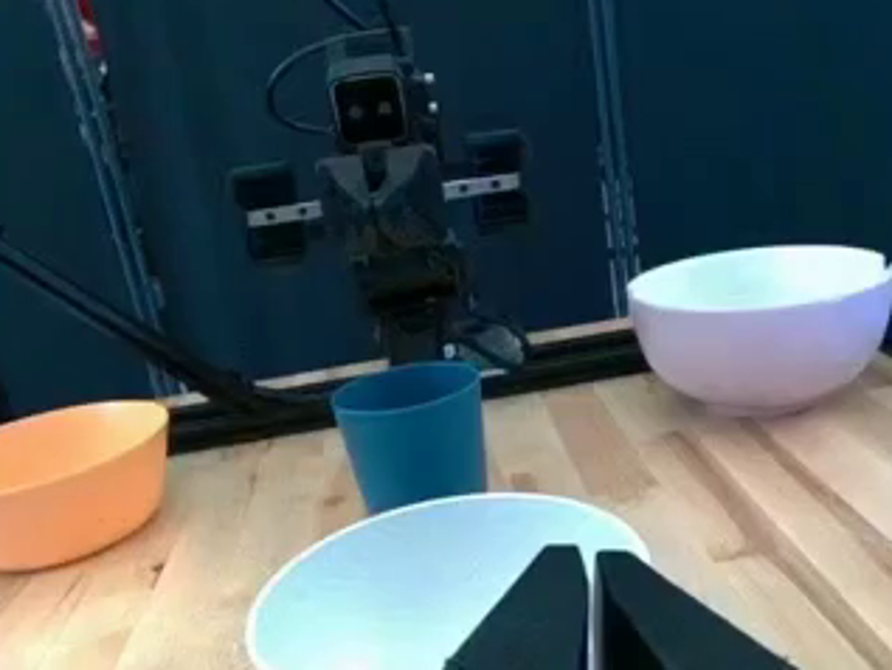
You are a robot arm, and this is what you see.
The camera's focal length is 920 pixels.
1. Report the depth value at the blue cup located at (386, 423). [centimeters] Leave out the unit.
45.3
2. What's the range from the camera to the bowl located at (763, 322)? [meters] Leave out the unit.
0.570
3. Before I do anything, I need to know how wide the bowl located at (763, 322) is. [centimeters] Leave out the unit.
16.0
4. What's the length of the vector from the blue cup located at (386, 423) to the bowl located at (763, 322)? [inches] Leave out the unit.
10.1
